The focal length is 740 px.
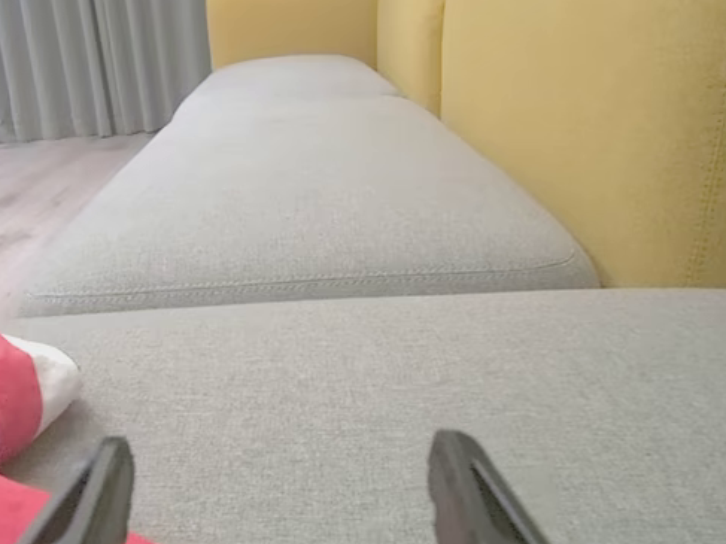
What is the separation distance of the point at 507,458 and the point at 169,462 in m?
0.138

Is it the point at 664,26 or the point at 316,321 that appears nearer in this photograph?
the point at 316,321

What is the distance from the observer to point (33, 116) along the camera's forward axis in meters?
3.701

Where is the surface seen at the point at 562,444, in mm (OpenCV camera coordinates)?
(82, 72, 309)

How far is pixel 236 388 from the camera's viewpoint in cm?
34.9

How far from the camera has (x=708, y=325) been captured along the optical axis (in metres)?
0.440

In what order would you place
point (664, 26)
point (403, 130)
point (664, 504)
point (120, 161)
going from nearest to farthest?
1. point (664, 504)
2. point (664, 26)
3. point (403, 130)
4. point (120, 161)

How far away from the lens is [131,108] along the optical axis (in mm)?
3742

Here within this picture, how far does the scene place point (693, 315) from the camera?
1.516ft

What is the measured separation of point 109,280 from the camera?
0.649m

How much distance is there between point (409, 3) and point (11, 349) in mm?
1865

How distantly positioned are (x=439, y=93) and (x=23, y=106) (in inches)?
107.47

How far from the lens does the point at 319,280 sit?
0.657 m

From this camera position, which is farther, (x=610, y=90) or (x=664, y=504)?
(x=610, y=90)

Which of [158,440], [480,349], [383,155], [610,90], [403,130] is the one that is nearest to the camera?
[158,440]

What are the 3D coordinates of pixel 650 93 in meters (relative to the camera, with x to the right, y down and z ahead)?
(0.236, -0.145, 0.676)

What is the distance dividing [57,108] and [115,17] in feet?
1.726

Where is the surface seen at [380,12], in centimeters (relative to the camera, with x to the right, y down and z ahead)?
(4.8, -85.8, 267.1)

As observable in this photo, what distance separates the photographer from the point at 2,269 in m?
1.798

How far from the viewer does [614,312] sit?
1.525 ft

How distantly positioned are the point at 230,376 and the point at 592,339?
0.650 feet

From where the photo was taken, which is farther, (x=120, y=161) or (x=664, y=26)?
(x=120, y=161)

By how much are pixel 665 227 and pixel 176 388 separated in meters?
0.466
